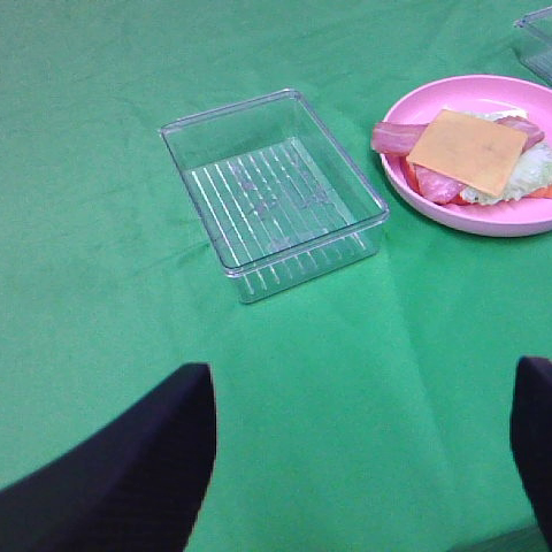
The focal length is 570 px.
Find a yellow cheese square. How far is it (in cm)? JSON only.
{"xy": [461, 146], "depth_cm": 49.4}
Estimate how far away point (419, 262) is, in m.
0.46
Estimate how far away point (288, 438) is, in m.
0.37
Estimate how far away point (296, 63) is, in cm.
65.7
